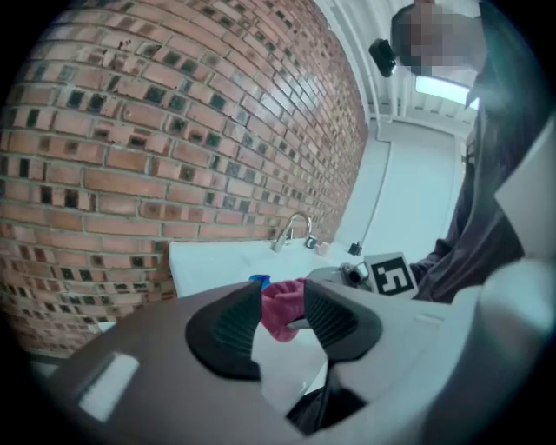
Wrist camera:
[INFO] proximity winner pixel (330, 109) vs pixel (219, 116): Pixel (219, 116)
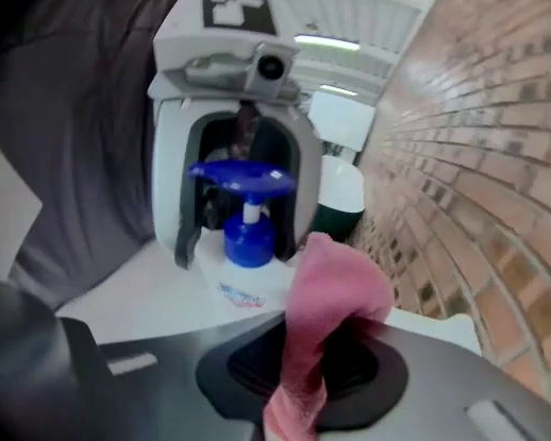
[INFO] proximity winner pixel (170, 155) vs pixel (332, 104): Pixel (170, 155)
